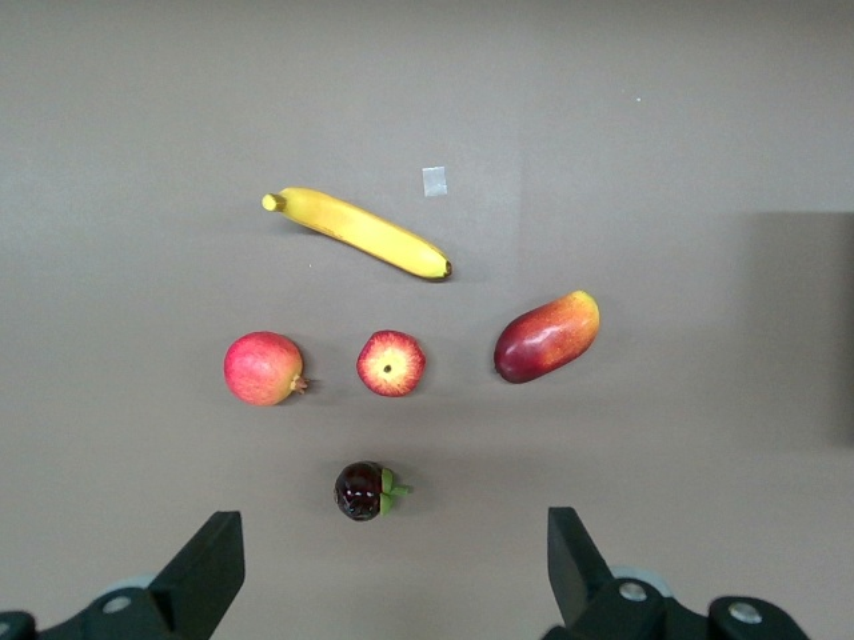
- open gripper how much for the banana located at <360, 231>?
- 3.8 centimeters
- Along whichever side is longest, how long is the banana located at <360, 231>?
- 18.5 centimeters
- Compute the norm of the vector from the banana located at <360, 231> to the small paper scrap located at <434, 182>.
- 9.9 centimeters
